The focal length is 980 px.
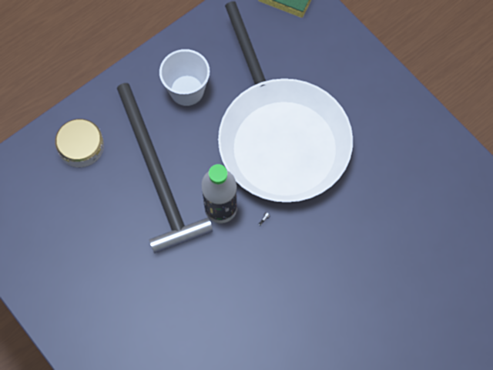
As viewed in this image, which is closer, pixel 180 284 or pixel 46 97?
pixel 180 284

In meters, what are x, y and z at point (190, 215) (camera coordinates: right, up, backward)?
(-0.100, -0.054, -1.748)

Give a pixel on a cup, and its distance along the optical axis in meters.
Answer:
[185,75], 1.844 meters

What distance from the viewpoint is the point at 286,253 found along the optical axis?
5.651ft

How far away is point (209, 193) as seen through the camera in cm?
163.0

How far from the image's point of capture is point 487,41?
8.416 ft

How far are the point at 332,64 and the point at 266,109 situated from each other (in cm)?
16.0

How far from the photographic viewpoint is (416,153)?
1791 mm

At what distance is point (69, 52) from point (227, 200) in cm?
107.3

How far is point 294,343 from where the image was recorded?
1.66 m

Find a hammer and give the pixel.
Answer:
[159, 181]

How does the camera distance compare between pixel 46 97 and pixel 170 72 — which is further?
pixel 46 97

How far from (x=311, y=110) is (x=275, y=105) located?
6.8 cm

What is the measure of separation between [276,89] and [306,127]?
90mm

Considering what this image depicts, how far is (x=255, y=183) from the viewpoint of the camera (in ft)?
5.79

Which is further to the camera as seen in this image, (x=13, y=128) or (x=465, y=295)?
(x=13, y=128)

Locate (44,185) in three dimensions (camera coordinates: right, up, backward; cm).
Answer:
(-36.5, -0.1, -177.0)

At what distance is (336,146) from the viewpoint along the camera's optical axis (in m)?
1.79

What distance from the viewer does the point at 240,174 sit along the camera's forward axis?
69.38 inches
